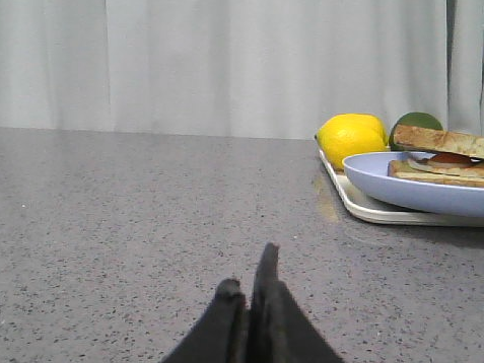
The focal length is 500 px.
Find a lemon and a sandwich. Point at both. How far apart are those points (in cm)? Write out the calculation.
Lemon: pixel (350, 138), depth ~ 58.6 cm
Sandwich: pixel (465, 175), depth ~ 46.4 cm
Gap across the image ~ 9.7 cm
Depth gap = 58.6 - 46.4 = 12.2 cm
Total distance = sqrt(gap across the image**2 + depth gap**2) = sqrt(9.7**2 + 12.2**2) = 15.6 cm
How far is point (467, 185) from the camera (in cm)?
45.3
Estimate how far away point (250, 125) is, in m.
0.776
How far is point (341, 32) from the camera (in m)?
0.733
